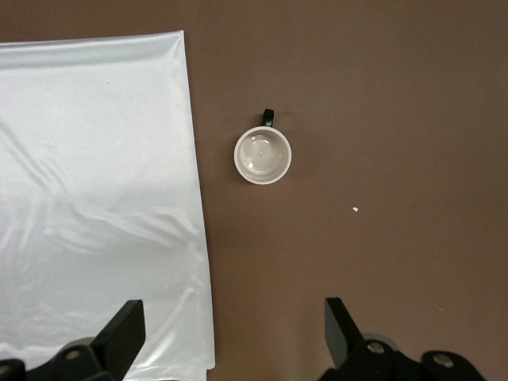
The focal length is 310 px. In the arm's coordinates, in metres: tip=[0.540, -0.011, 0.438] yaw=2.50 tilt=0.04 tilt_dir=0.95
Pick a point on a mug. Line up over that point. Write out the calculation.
Mug: pixel (262, 150)
Going straight down, the gripper lands at: (247, 187)
Gap right in the picture ≈ 0.030 m
Gap up in the picture ≈ 0.071 m
Picture right, in the arm's axes = (cos(yaw), sin(yaw)) = (cos(2.50), sin(2.50)) = (-0.801, 0.598)
Picture up, in the arm's axes = (-sin(yaw), cos(yaw)) = (-0.598, -0.801)
Move = gap right × picture right + gap up × picture up = 0.030 × (-0.801, 0.598) + 0.071 × (-0.598, -0.801) = (-0.066, -0.039) m
Goal = tip + move = (0.540, -0.011) + (-0.066, -0.039) = (0.474, -0.050) m
Length of the move = √((-0.066)² + (-0.039)²) = 0.077 m
Lined up to begin with (within 0.02 m)? 0.077 ≥ 0.02, so no
